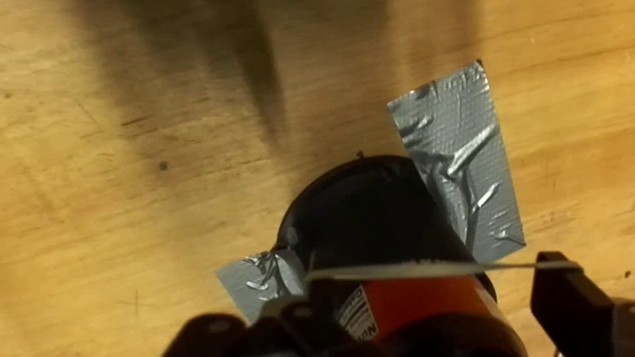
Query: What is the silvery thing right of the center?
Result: a piece of duct tape
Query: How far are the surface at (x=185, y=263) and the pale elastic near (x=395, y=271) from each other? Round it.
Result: distance from the surface at (x=185, y=263) to the pale elastic near (x=395, y=271) is roughly 5 in
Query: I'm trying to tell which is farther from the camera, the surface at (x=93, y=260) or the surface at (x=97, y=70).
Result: Looking at the surface at (x=93, y=260) and the surface at (x=97, y=70), the one further back is the surface at (x=93, y=260).
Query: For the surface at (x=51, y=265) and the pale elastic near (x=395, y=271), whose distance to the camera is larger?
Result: Seen from the camera, of the surface at (x=51, y=265) and the pale elastic near (x=395, y=271) the further one is the surface at (x=51, y=265).
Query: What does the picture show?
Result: A close view of a wooden surface with a black rounded object held by pieces of silver tape, an orange item with a white label, and dark gripper parts with a pale band stretched between them.
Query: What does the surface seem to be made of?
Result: It seems to be made of wood.
